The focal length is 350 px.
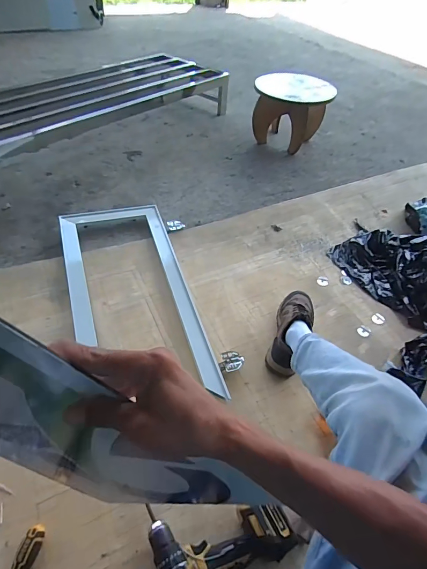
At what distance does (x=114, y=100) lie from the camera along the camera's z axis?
6.248ft

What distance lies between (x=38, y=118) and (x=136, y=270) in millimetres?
1116

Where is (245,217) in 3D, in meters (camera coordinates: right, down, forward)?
(0.120, -0.248, 1.289)

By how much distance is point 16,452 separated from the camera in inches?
28.76

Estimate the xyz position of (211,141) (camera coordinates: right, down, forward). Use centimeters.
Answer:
(-0.9, -69.7, 170.7)

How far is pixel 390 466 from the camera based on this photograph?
38.1 centimetres

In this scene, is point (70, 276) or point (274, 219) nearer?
point (70, 276)

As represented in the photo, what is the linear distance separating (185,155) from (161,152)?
4.36 inches

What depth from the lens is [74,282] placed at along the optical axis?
1007 mm

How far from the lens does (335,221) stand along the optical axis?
1.33 meters

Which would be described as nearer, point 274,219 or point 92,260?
point 92,260

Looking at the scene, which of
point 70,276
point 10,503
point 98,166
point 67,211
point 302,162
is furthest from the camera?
point 302,162

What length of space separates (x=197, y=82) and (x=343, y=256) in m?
1.34

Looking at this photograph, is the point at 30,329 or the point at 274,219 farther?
the point at 274,219

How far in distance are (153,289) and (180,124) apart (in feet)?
3.80

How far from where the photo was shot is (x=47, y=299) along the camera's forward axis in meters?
0.97

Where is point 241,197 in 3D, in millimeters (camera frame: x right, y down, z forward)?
(111, -351, 1408)

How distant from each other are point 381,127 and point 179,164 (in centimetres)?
123.0

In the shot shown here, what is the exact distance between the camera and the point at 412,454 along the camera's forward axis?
1.269 feet

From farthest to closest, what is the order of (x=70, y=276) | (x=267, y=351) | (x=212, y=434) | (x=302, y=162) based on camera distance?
(x=302, y=162) → (x=70, y=276) → (x=267, y=351) → (x=212, y=434)

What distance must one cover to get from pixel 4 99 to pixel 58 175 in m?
0.71

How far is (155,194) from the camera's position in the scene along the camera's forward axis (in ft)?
4.57

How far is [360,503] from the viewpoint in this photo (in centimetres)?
26.5
